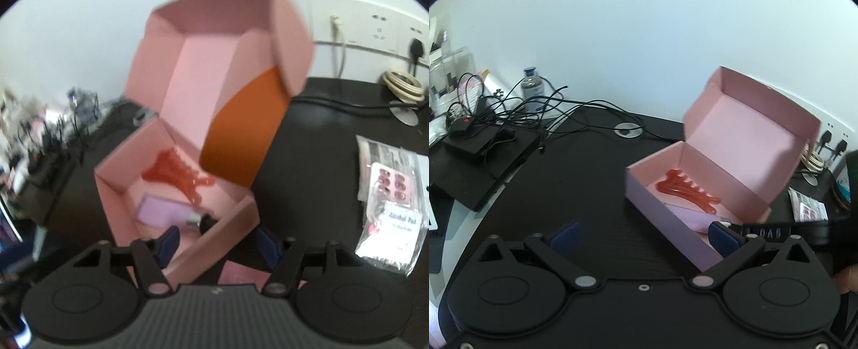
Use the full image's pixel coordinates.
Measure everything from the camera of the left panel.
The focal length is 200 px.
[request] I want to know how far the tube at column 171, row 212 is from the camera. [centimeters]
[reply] 22.2 cm
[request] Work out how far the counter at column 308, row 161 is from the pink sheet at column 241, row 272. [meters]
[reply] 0.141 m
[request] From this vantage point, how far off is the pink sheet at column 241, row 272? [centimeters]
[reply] 16.9 cm
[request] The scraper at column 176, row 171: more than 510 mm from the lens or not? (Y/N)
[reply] N
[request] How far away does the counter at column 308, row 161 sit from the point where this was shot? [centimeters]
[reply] 21.0 cm
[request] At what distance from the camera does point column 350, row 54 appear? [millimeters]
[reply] 236 mm
